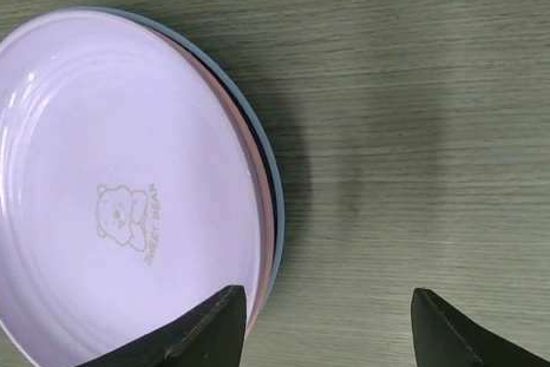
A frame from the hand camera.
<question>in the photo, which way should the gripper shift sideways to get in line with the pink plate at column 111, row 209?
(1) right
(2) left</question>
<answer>2</answer>
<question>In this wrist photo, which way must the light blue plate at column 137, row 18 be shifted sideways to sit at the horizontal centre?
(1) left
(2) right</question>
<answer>2</answer>
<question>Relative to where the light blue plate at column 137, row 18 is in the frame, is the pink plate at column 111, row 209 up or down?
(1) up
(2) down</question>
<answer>2</answer>
